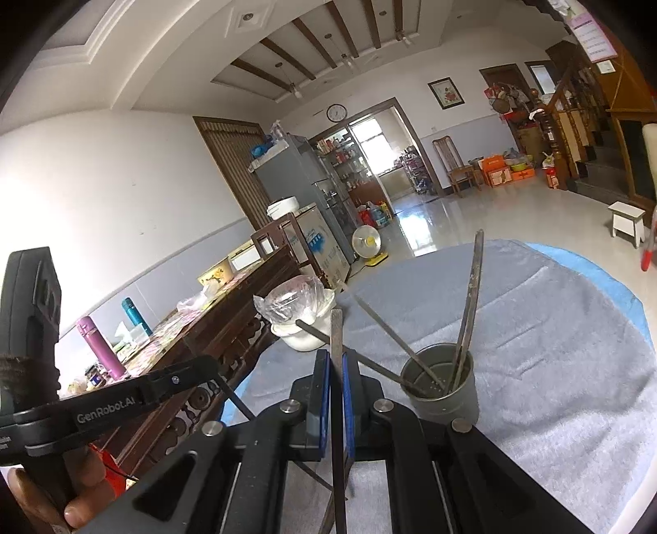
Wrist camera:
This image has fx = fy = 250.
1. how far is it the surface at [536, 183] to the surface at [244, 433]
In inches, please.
about 156.5 in
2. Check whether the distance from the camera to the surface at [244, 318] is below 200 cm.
yes
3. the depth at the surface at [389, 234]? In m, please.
about 3.530 m
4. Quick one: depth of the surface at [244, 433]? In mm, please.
about 65 mm
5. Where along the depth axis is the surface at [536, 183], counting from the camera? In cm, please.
about 240.0 cm
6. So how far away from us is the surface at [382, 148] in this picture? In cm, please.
about 406.9 cm
